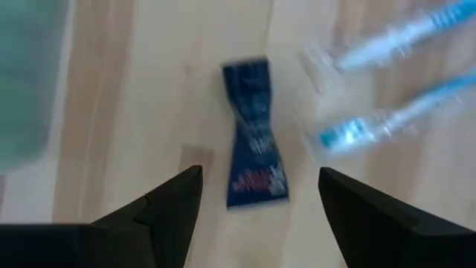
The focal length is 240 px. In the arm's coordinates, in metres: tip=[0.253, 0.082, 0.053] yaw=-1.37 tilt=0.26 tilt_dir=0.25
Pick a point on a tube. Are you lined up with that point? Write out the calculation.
Tube: at (259, 179)
Where the gripper would land: (256, 157)
Error right in the picture: about 0.003 m
Error up in the picture: about -0.016 m
Picture right, in the arm's axes = (cos(yaw), sin(yaw)) = (cos(-1.37), sin(-1.37)) = (0.199, -0.980)
Picture up, in the arm's axes = (-sin(yaw), cos(yaw)) = (0.980, 0.199)
Move = error right * picture right + error up * picture up = 0.003 * (0.199, -0.980) + (-0.016) * (0.980, 0.199) = (-0.015, -0.006) m
New position = tip + move = (0.253, 0.082) + (-0.015, -0.006) = (0.238, 0.076) m
Distance to move = sqrt((-0.015)^2 + (-0.006)^2) = 0.016 m
Lined up (within 0.02 m)? 0.016 < 0.02, so yes
